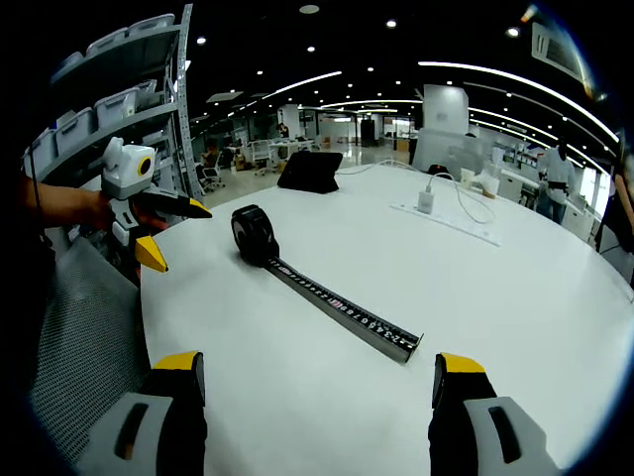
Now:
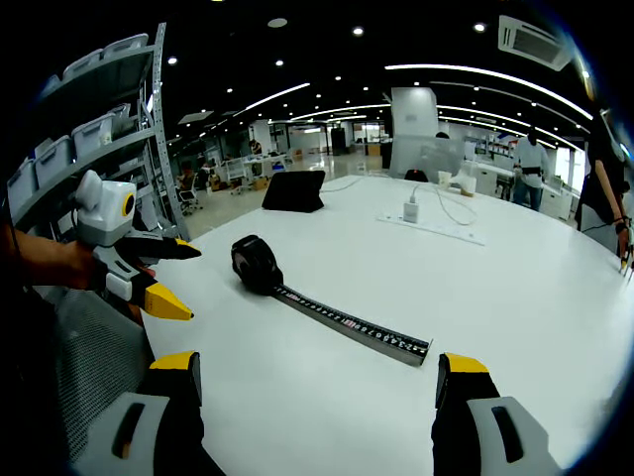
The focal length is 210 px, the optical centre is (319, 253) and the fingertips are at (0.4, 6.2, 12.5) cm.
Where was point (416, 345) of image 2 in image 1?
[404, 338]
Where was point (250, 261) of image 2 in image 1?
[246, 230]
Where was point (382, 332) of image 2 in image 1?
[369, 318]
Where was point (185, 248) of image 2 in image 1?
[196, 208]
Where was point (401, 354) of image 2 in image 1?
[385, 345]
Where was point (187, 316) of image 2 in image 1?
[162, 269]
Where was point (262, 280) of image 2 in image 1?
[257, 250]
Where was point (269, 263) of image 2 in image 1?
[265, 233]
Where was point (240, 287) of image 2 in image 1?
[236, 256]
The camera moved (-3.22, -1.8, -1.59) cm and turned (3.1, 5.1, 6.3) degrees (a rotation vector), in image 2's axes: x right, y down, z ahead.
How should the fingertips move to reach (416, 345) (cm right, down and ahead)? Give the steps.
Same point in image 1: (404, 338)
Lens distortion: too large to triangulate
Estimated depth ~ 19.8 cm
Right of the camera ~ 10.6 cm
Down from the camera ~ 10.2 cm
Offset = (right, down, depth) - fingertips = (10.6, 10.2, 19.8) - (0.4, 6.2, 12.5) = (10.2, 4.0, 7.3) cm
Is that point where the fingertips would close? no
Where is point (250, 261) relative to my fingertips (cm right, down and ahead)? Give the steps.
Same point in image 1: (246, 230)
Lens distortion: small
With the camera's turn undone = (246, 230) rotated by (-3.1, -5.1, -6.3) degrees = (223, 250)
Shift in x = 223 - 250 = -27 px
Pixels from centre = 223 - 319 = -96 px
Depth = (focal length * move right - pixels from centre * move ahead) / shift = (210 * (-3.22) - (-96) * (-1.59)) / (-27) = (-676.2 - 152.64) / (-27) = -828.84 / (-27) = 30.7 cm
Right of the camera ~ -10.6 cm
Down from the camera ~ 1.3 cm
Offset = (right, down, depth) - fingertips = (-10.6, 1.3, 30.7) - (0.4, 6.2, 12.5) = (-11.0, -4.9, 18.2) cm
Is that point where the fingertips would close? no
